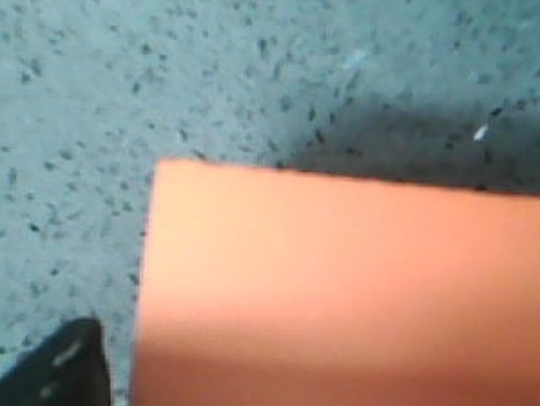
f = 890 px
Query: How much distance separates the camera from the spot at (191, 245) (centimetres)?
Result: Around 11.3 cm.
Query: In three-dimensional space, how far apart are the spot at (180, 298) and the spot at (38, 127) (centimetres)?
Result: 7.9 cm
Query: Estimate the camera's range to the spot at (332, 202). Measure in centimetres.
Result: 11.1 cm, roughly.
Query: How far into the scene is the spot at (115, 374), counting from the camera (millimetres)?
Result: About 176 mm from the camera.
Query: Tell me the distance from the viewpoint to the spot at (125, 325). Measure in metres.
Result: About 0.176 m from the camera.
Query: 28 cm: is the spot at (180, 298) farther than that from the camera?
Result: No.
